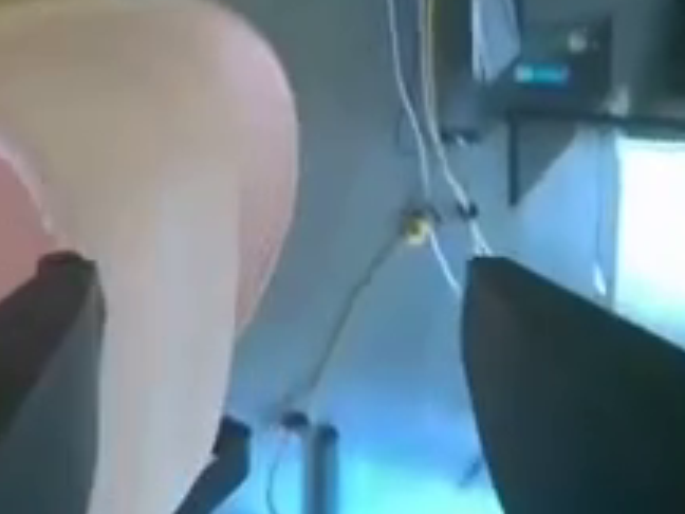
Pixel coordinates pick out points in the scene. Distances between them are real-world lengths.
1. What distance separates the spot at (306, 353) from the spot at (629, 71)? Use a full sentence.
The vector from the spot at (306, 353) to the spot at (629, 71) has a length of 1.47 metres.
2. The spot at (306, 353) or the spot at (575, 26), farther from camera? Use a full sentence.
Of the spot at (306, 353) and the spot at (575, 26), the camera is farther from the spot at (575, 26).
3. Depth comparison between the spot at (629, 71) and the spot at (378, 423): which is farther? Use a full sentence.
Measured from the camera, the farther of the spot at (629, 71) and the spot at (378, 423) is the spot at (629, 71).
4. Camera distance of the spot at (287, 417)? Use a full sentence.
The estimated depth of the spot at (287, 417) from the camera is 2.28 metres.
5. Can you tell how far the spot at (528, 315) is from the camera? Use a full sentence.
The camera is separated from the spot at (528, 315) by 0.09 metres.
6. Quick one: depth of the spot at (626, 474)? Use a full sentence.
Along the camera's viewing axis, the spot at (626, 474) is 0.08 metres out.
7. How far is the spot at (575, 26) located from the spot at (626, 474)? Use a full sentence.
The real-world distance between the spot at (575, 26) and the spot at (626, 474) is approximately 2.98 metres.
